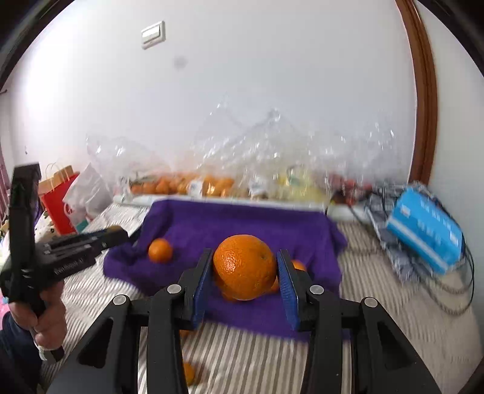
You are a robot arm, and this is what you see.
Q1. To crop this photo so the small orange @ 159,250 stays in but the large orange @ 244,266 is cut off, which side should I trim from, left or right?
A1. right

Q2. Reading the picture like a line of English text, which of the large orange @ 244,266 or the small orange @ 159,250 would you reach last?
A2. the large orange

